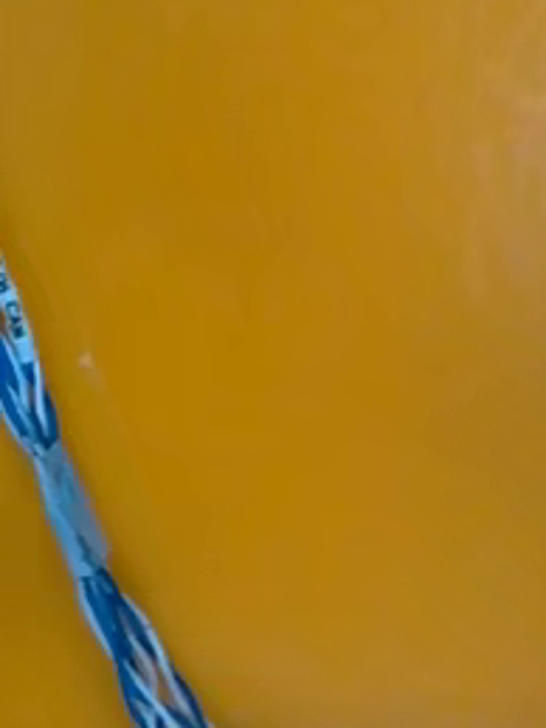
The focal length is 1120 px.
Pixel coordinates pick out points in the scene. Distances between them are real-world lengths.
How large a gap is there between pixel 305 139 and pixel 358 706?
82 mm

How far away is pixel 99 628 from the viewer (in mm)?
155

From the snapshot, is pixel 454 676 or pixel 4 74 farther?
pixel 454 676

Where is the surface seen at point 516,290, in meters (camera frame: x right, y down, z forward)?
(0.032, -0.010, 0.150)

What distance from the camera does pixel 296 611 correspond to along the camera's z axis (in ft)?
0.523

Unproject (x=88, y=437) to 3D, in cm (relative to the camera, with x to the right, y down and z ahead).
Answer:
(-2.5, 1.0, 14.9)

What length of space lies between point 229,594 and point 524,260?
0.200ft

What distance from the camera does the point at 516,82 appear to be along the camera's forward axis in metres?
0.142

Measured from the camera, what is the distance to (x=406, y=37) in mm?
139

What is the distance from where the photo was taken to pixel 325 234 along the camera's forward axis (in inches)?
5.70

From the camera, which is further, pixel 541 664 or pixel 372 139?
pixel 541 664

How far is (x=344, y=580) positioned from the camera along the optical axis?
0.159 meters

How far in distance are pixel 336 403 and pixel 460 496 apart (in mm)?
22

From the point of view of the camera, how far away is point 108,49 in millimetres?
135

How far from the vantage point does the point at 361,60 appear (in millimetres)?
139

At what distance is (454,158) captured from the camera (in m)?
0.144

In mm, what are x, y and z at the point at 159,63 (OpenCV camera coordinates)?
(-14, -37, 136)

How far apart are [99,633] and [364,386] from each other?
5.0 cm

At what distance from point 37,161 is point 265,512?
0.057 m

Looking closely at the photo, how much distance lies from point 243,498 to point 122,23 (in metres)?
0.065

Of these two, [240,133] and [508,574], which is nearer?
[240,133]
